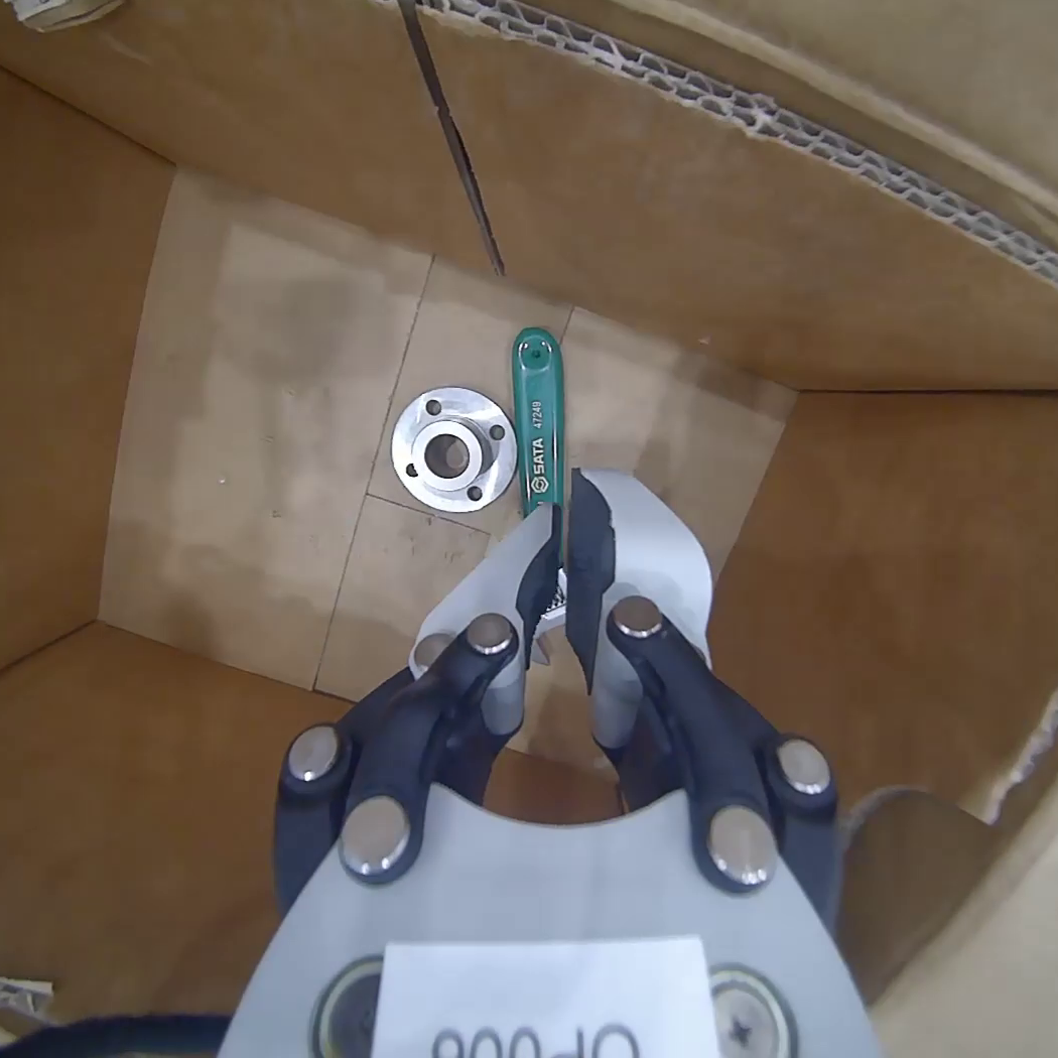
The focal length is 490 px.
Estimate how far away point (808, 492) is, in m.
0.193
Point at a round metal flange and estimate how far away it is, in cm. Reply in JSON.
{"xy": [451, 451], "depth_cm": 22.4}
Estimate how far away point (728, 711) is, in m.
0.074
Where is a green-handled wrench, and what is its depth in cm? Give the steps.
Position in the image: (537, 419)
Edges: (514, 422), (564, 419)
Span in the image = sqrt((564 - 514)^2 + (422 - 419)^2) = 50 px
True span ≈ 2.2 cm
Distance from the camera = focal length * true span / span in the image = 490 * 2.2 / 50 = 21.6 cm
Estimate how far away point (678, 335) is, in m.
0.199
